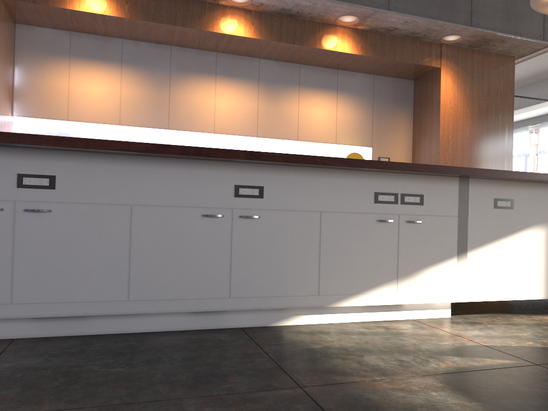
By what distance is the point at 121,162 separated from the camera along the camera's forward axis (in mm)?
2378

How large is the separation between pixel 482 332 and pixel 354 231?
914mm

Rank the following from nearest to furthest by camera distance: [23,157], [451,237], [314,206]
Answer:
[23,157]
[314,206]
[451,237]

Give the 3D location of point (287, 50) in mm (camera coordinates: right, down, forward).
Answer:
(-78, -1779, 5100)

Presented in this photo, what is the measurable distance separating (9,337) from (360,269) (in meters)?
1.86

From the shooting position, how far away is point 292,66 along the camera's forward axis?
5.49m

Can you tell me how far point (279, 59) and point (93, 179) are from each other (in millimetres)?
3538

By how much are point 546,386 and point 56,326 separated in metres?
2.19

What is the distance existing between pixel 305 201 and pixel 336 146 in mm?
3357

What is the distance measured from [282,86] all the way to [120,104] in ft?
5.85

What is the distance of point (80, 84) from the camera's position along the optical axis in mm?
4749

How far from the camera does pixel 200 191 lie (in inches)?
98.7

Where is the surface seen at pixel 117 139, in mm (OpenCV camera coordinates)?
(-1897, -820, 5084)

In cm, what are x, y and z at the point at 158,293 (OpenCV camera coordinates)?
(-70, 40, 243)

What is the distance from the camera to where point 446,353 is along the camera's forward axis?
7.26 ft

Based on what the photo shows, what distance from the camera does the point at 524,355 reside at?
7.29 ft

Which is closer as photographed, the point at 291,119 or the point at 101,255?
the point at 101,255

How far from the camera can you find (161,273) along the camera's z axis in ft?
8.00

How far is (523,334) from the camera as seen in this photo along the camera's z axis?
8.68ft

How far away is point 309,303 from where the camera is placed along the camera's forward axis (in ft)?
8.89

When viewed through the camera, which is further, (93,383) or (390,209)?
(390,209)

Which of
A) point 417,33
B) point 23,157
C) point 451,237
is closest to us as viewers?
point 23,157

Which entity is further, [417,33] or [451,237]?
[417,33]
